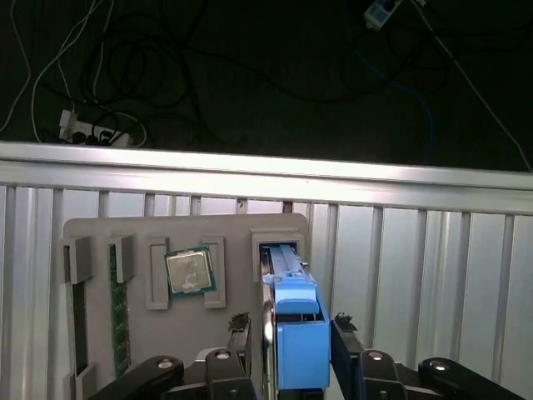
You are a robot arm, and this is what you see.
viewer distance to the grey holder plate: 0.272 meters
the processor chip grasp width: 0.036 meters
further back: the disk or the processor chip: the processor chip
